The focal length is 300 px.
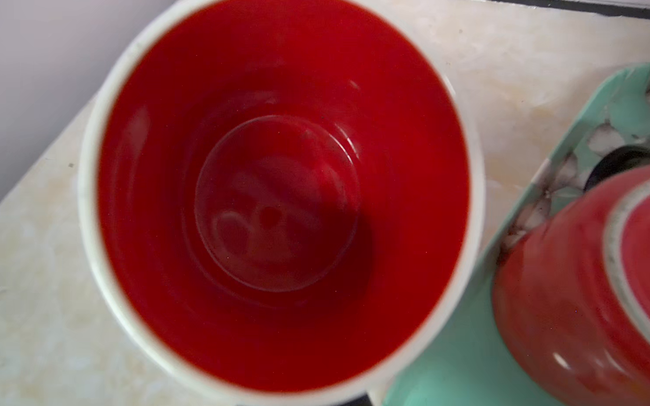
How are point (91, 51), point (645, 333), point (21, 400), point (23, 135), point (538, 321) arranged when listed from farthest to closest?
point (91, 51)
point (23, 135)
point (21, 400)
point (538, 321)
point (645, 333)

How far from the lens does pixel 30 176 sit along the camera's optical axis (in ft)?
1.008

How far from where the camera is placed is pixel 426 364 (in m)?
0.179

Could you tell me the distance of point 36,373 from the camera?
219 millimetres

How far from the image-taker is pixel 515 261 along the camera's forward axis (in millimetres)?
160

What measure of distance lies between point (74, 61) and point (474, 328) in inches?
20.13

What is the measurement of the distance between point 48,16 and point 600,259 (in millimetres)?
524

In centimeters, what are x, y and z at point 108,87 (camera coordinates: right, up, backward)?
(-4.4, 2.2, -5.6)

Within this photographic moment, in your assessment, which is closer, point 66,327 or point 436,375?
point 436,375

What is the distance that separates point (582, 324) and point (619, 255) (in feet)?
0.083

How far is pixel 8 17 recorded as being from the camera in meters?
0.291

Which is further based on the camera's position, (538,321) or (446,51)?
(446,51)

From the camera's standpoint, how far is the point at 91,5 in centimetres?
35.0

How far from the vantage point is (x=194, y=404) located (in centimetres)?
19.3

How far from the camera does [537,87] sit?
23.8cm

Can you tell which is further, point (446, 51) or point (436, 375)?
point (446, 51)

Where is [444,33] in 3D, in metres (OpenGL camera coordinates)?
(0.111, 0.148, -0.278)

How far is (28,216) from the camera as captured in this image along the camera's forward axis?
28.4 cm

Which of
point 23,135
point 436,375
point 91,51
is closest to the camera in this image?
point 436,375

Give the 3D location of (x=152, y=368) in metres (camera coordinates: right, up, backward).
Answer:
(-0.123, -0.109, -0.206)

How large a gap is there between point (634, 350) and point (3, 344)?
1.293 ft

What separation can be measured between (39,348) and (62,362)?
0.095 feet
